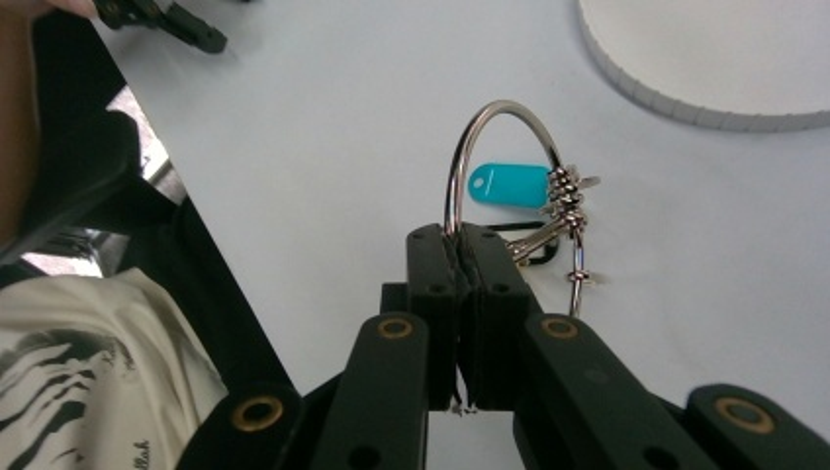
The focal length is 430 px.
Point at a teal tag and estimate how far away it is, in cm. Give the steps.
Position in the image: (507, 185)
Endpoints: (507, 204), (509, 165)
Size in pixels = sqrt((509 - 507)^2 + (204 - 165)^2) = 39 px
Physical size ≈ 2.0 cm
Distance from the camera = focal length * physical size / size in pixels = 430 * 2.0 / 39 = 22.1 cm
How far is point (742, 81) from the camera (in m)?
0.183
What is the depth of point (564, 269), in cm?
20.8
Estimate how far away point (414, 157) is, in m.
0.251
